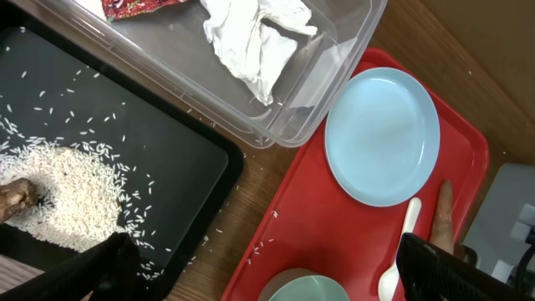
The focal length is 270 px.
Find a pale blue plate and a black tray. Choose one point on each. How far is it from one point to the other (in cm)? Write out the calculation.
Pale blue plate: pixel (382, 135), depth ≈ 37.5 cm
Black tray: pixel (168, 142), depth ≈ 29.7 cm
Offset across the image ≈ 26.8 cm
Depth offset = 37.5 − 29.7 = 7.8 cm
Total distance = √(offset across the image² + depth offset²) = √(26.8² + 7.8²) = 27.9 cm
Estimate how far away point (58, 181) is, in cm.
26.5
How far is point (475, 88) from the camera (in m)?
0.434
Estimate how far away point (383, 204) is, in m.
0.365
